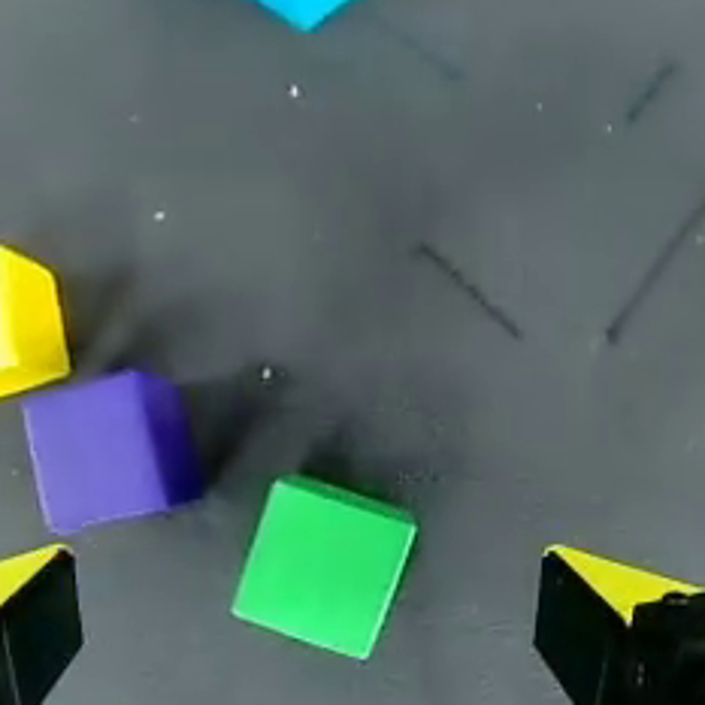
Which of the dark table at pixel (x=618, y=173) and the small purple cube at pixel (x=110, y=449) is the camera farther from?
dark table
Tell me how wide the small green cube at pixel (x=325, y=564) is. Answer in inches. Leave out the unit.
1.2
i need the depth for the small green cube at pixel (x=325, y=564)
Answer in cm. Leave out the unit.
11.8
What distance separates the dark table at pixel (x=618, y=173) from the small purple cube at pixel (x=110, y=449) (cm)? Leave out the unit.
14.5
